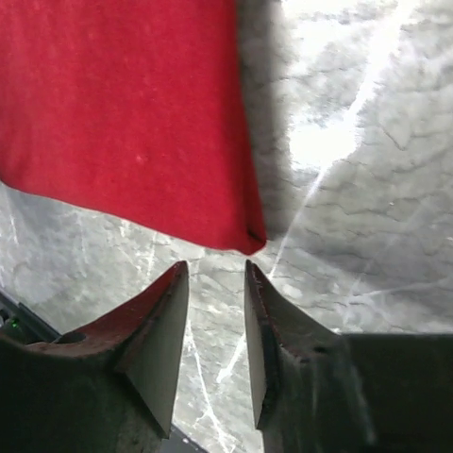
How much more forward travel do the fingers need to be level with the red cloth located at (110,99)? The gripper's remaining advance to be level with the red cloth located at (110,99) is 7.6 centimeters.
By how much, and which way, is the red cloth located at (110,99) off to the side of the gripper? The lateral shift required before the jaws line up with the red cloth located at (110,99) is 5.1 centimeters left.
